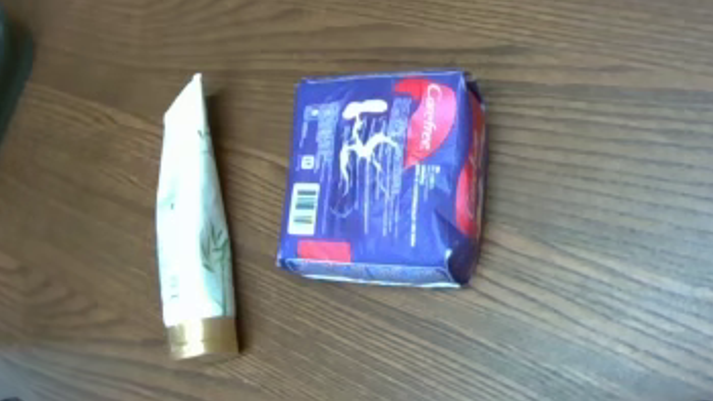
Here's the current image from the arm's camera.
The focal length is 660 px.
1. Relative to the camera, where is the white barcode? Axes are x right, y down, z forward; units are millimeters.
-32, 17, 421
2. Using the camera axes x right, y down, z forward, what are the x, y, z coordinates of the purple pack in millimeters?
21, -33, 400
